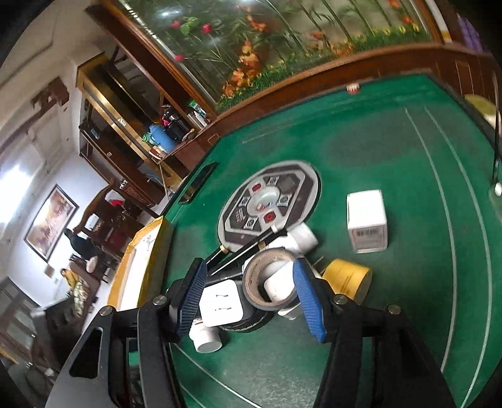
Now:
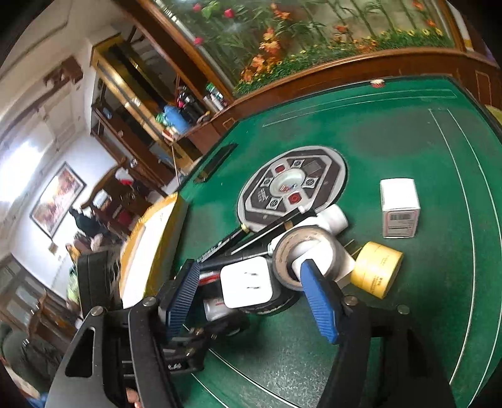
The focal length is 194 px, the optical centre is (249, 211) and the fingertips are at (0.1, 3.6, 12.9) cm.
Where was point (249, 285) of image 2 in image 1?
[221, 306]
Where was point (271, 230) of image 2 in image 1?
[247, 251]
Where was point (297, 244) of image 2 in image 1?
[267, 265]
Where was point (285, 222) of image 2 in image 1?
[259, 243]
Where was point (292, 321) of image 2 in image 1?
[267, 337]
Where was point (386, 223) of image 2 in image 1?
[354, 239]
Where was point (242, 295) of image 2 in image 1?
[217, 316]
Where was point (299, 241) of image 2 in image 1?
[268, 262]
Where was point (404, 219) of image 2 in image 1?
[371, 234]
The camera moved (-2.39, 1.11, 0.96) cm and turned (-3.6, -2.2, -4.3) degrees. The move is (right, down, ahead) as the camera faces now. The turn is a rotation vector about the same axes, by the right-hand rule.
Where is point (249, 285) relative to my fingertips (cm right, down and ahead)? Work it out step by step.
Same point in image 1: (221, 306)
Lens distortion: too large to triangulate
Estimated depth ≈ 15.1 cm
Right of the camera ≈ 0.0 cm
Down from the camera ≈ 6.1 cm
From the fingertips = (right, down, depth) − fingertips = (0.0, 6.1, 15.1) − (0.1, 3.6, 12.9) = (-0.1, 2.5, 2.2) cm
Between the fingers? no
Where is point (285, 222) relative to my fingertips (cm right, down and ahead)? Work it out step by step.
Same point in image 1: (259, 243)
Lens distortion: small
Without the rotation = (259, 243) rotated by (3.6, 2.2, 4.3) degrees = (264, 232)
Disparity in x = 264 − 285 = -21 px
Pixels from centre = 264 − 249 = 15 px
Depth = (focal length × move right − pixels from centre × move ahead) ÷ disparity = (194 × (-2.39) − 15 × 0.96) ÷ (-21) = (-463.66 − 14.4) ÷ (-21) = -478.06 ÷ (-21) = 22.8 cm
Right of the camera = (x − centre x) × depth ÷ focal length = (285 − 249) × 22.8 ÷ 194 = 4.2 cm
Down from the camera = (y − centre y) × depth ÷ focal length = (222 − 211) × 22.8 ÷ 194 = 1.3 cm
From the fingertips = (right, down, depth) − fingertips = (4.2, 1.3, 22.8) − (0.1, 3.6, 12.9) = (4.1, -2.3, 9.9) cm
Between the fingers? no
